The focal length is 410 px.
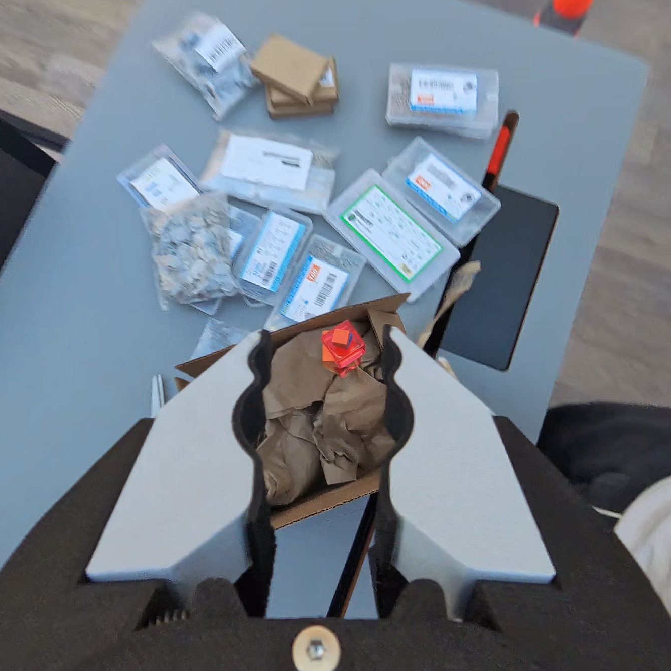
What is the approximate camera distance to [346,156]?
609mm

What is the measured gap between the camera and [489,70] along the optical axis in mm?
647

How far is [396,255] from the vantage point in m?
0.56

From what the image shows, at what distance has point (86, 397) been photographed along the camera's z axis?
1.714 feet

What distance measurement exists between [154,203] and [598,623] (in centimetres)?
63.4

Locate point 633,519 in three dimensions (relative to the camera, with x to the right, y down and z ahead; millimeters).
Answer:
(292, 182, 389)

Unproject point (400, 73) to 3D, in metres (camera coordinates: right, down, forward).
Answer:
(0.089, -0.361, 0.602)

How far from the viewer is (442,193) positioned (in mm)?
580

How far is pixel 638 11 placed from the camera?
1627 millimetres

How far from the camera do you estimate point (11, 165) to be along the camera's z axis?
0.65 m

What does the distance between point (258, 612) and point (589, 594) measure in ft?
1.62

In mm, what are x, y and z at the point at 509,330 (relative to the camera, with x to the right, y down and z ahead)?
(234, -3, 556)

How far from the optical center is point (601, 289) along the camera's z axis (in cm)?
138.1

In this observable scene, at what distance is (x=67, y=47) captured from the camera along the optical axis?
155.4 cm

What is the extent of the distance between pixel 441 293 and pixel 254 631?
0.55m

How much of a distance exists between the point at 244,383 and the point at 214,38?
0.67 m

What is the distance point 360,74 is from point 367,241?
27.0 centimetres
